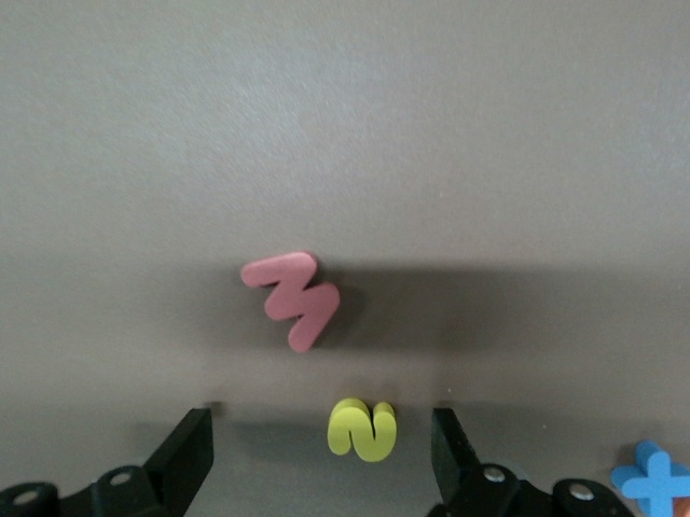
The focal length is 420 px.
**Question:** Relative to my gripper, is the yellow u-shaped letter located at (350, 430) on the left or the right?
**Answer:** Right

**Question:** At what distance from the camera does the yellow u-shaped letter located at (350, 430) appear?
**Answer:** 14.9 cm

